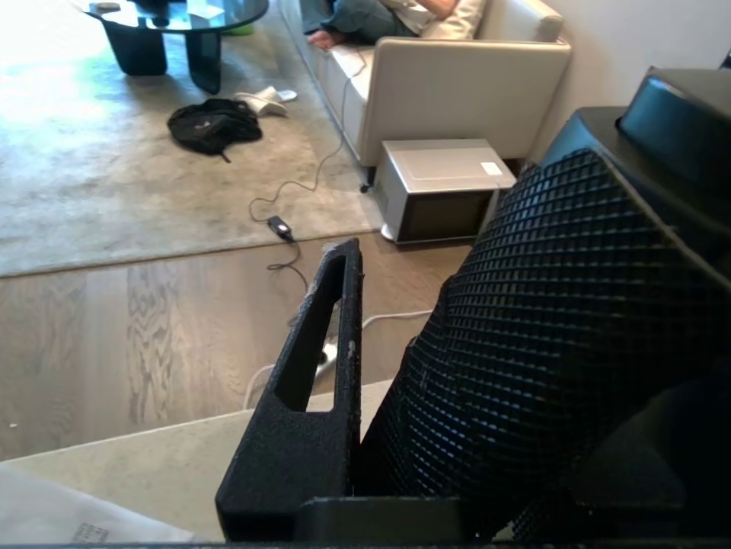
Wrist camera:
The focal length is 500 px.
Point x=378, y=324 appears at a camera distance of 1.64 m.
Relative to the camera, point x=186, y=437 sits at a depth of 0.52 m.
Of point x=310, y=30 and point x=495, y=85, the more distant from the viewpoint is point x=310, y=30.
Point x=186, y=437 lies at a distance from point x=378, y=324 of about 1.15 m.
